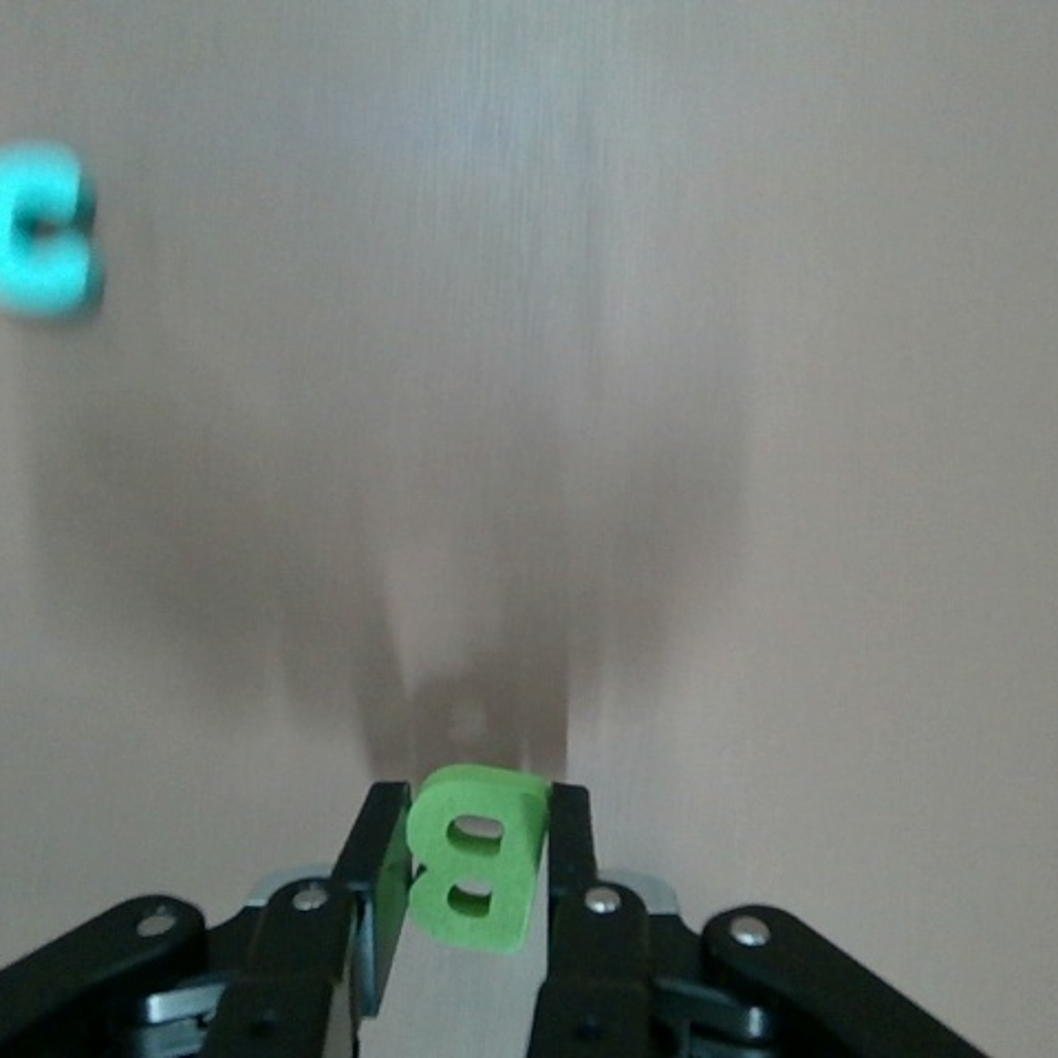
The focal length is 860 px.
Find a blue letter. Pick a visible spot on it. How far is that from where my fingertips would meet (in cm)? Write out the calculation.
Where the fingertips would meet: pixel (477, 861), depth ≈ 16.4 cm
Blue letter: pixel (29, 228), depth ≈ 15.4 cm
Forward = object depth - fingertip depth = 15.4 - 16.4 = -1.0 cm
Right of the fingertips ≈ -8.1 cm
Down from the fingertips ≈ -11.9 cm
Total distance = √(forward² + right² + down²) = √((-1.0)² + (-8.1)² + (-11.9)²) = 14.4 cm
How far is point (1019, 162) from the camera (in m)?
0.168
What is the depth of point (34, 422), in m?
0.162
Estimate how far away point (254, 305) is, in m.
0.162
